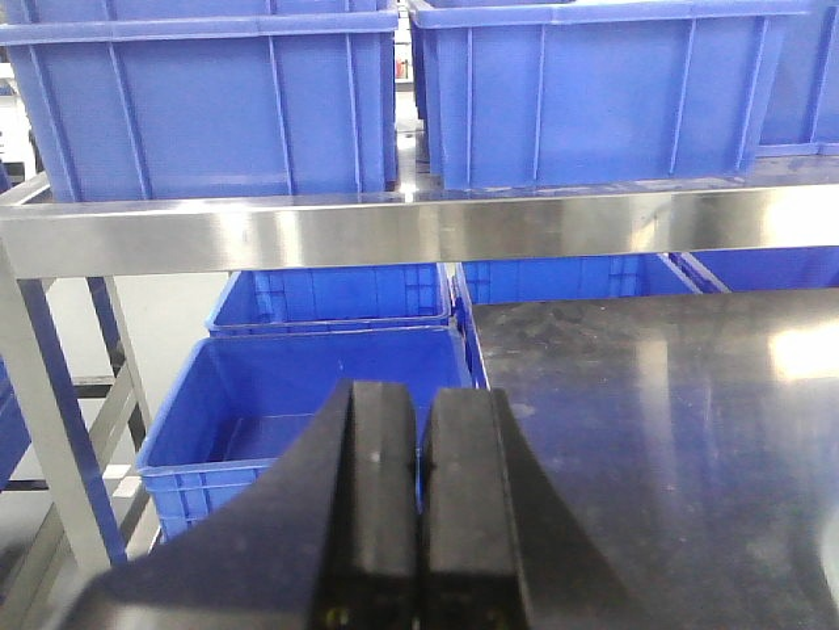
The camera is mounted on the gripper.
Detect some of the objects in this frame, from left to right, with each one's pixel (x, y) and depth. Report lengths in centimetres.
- stainless steel rack: [38, 242]; 57.6 cm
- blue plastic crate: [125, 99]; 56.8 cm
- blue plastic crate: [236, 404]; 109.0 cm
- blue plastic crate: [289, 301]; 137.0 cm
- blue plastic crate: [496, 281]; 128.4 cm
- blue plastic crate: [513, 92]; 60.0 cm
- blue plastic crate: [802, 116]; 71.8 cm

